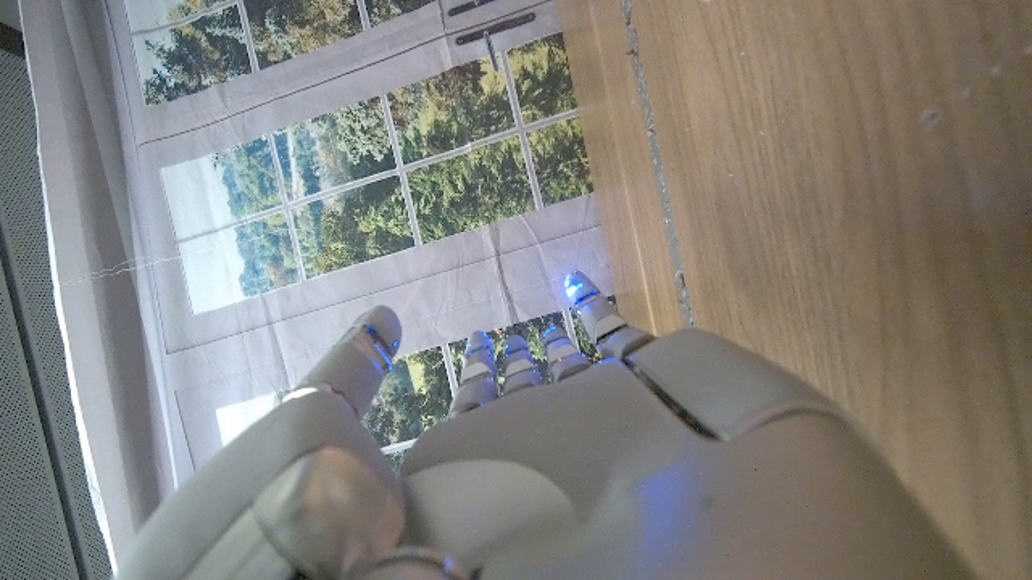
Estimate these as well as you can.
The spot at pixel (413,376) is 33 cm above the tabletop.
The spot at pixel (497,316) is 18 cm above the tabletop.
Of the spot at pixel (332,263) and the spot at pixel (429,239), the spot at pixel (429,239) is lower.
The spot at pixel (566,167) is 3 cm above the tabletop.
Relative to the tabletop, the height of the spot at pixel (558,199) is 5 cm.
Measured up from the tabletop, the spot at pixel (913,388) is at 0 cm.
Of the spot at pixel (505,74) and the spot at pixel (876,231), the spot at pixel (505,74) is higher.
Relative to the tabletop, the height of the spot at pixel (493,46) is 10 cm.
